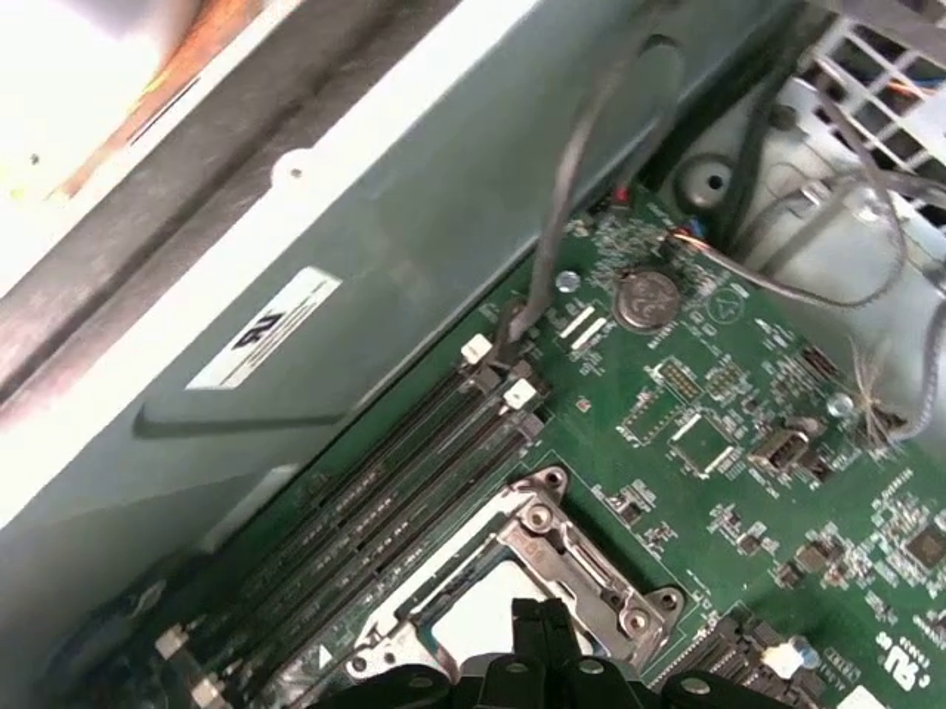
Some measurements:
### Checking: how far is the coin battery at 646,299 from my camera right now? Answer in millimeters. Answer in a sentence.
The estimated depth of the coin battery at 646,299 from the camera is 200 mm.

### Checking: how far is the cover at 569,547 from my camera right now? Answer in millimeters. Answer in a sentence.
The cover at 569,547 lies at roughly 196 mm from the camera.

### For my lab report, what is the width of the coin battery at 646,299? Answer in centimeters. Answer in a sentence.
Edge to edge, the coin battery at 646,299 spans 2.2 cm.

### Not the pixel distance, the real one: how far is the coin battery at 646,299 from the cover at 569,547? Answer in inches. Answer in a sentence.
The 3D distance between the coin battery at 646,299 and the cover at 569,547 comes to 3.5 in.

